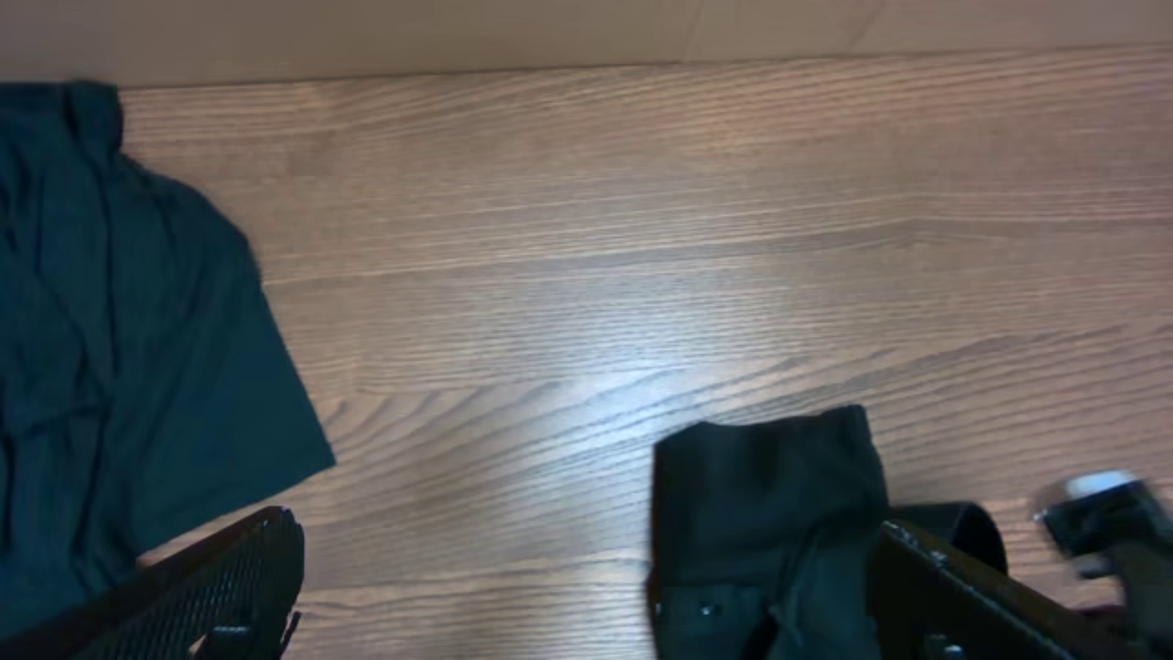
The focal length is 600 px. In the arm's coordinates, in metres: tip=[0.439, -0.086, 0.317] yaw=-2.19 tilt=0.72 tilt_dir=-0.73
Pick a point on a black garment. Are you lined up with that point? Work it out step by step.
Black garment: pixel (160, 429)
Going straight down, the gripper lands at: (540, 498)
Error right in the picture ~ -0.253 m
Error up in the picture ~ 0.040 m
Picture right, in the arm's axes = (cos(yaw), sin(yaw)) = (cos(-2.19), sin(-2.19)) = (-0.580, -0.814)
Picture up, in the arm's axes = (-sin(yaw), cos(yaw)) = (0.814, -0.580)
Move = error right * picture right + error up * picture up = -0.253 * (-0.580, -0.814) + 0.040 * (0.814, -0.580) = (0.179, 0.183) m
New position = tip + move = (0.439, -0.086) + (0.179, 0.183) = (0.618, 0.097) m
Length of the move = sqrt(0.179**2 + 0.183**2) = 0.256 m
Lined up (within 0.02 m)? 0.256 >= 0.02, so no
